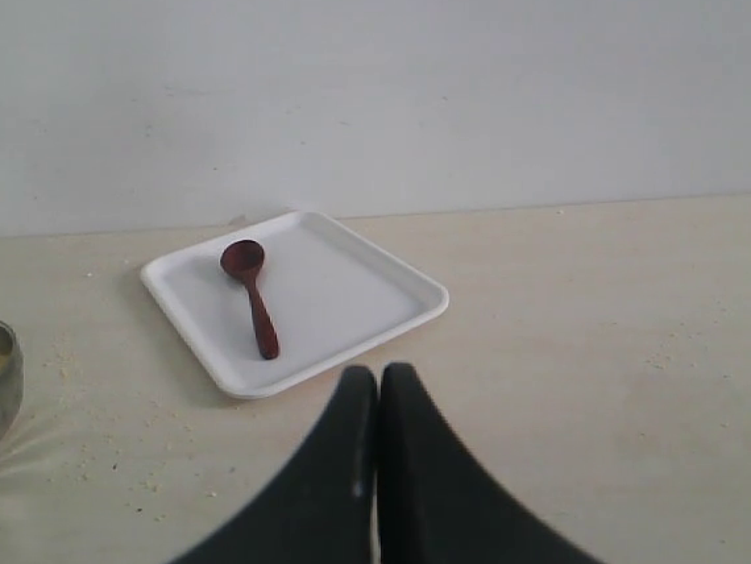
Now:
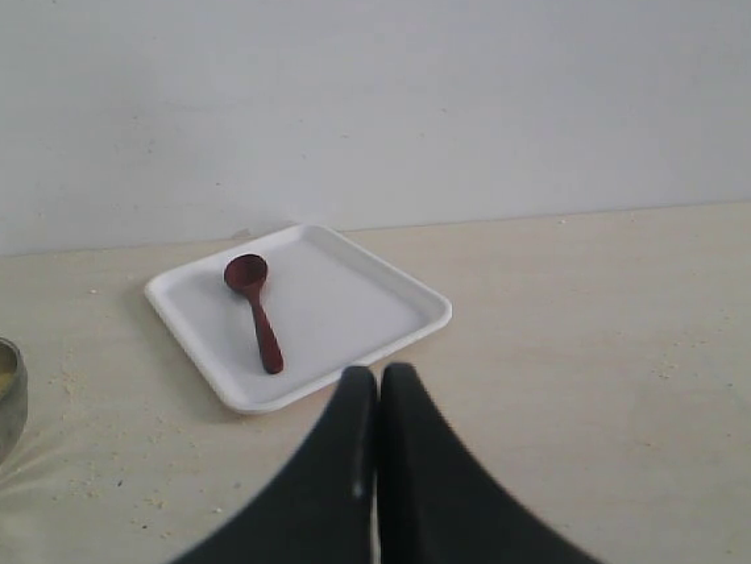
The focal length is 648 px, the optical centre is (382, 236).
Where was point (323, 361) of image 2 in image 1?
[319, 348]
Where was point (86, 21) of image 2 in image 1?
[83, 2]
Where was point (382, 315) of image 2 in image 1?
[379, 302]
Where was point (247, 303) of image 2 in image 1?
[243, 289]
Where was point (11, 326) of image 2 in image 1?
[6, 308]
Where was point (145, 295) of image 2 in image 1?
[141, 280]
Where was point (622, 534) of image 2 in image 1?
[615, 522]
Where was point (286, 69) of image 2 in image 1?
[285, 53]
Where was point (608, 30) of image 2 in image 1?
[610, 19]
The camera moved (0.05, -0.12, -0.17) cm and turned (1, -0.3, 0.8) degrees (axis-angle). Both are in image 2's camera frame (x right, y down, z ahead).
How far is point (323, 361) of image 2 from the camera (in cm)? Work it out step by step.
In image 1: (319, 348)
Lens distortion: small
Corrected for the turn = (319, 348) rotated by (-1, 0.3, -0.8) degrees = (324, 360)
Parallax in x = 324 - 323 = 1 px, too small to triangulate
Estimated depth ≈ 49.0 cm
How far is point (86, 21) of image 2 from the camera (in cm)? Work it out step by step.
In image 1: (83, 2)
Lens distortion: small
Corrected for the turn = (83, 2) rotated by (-1, 0.3, -0.8) degrees = (86, 19)
Parallax in y = 19 - 21 = -2 px, too small to triangulate
Estimated depth ≈ 61.3 cm
